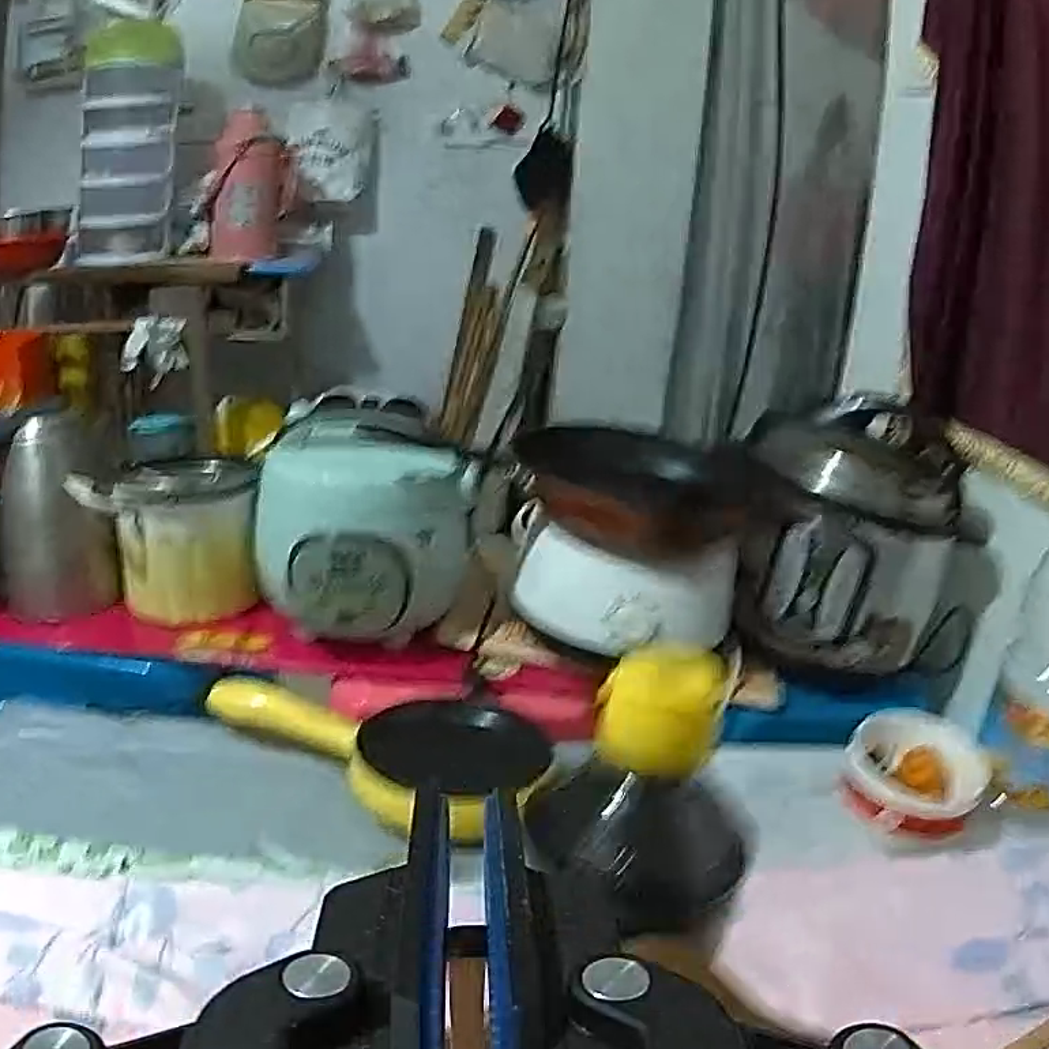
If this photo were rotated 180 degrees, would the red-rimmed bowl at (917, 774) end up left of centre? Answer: yes
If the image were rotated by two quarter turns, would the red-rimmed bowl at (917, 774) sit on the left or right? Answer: left
